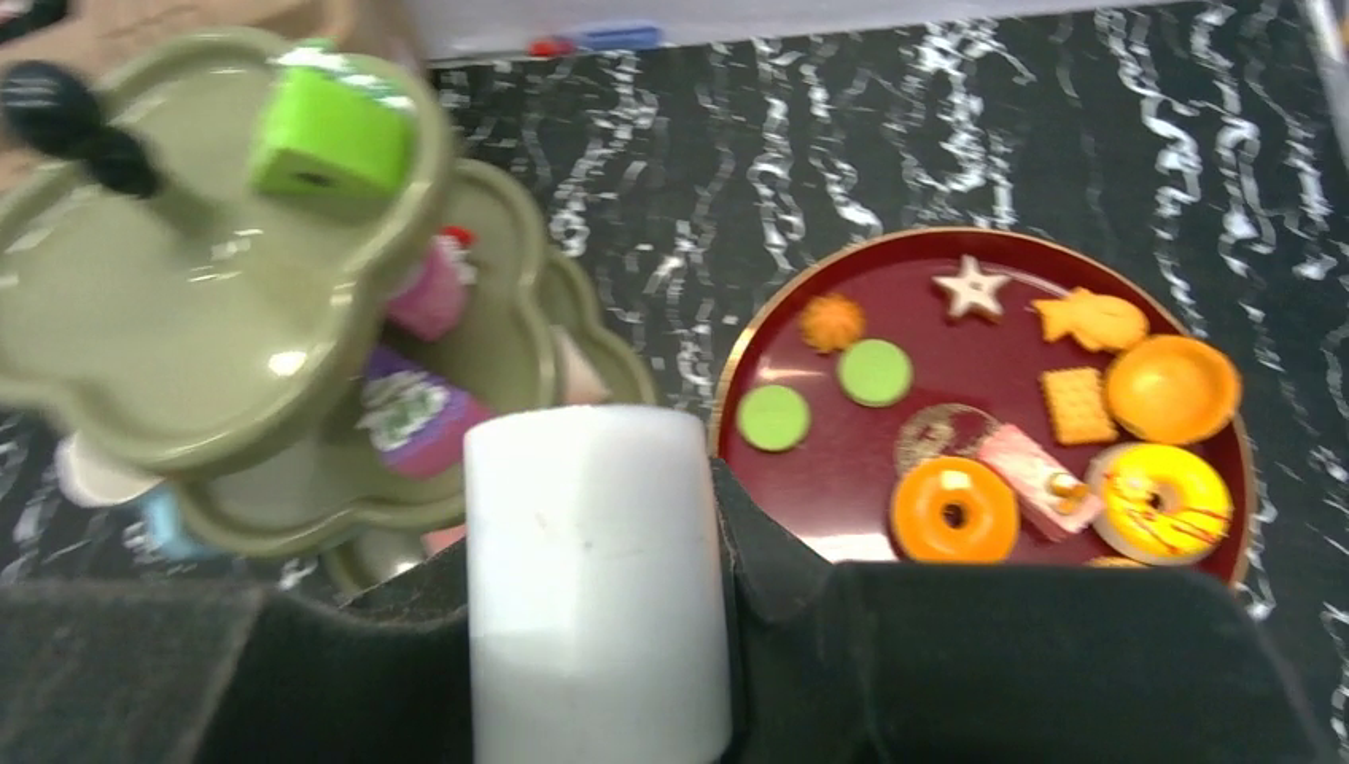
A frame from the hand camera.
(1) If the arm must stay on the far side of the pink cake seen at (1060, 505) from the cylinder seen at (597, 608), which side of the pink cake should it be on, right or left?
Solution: right
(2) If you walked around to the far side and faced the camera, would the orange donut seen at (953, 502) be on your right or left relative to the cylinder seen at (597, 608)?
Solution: left
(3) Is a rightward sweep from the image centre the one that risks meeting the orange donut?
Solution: yes
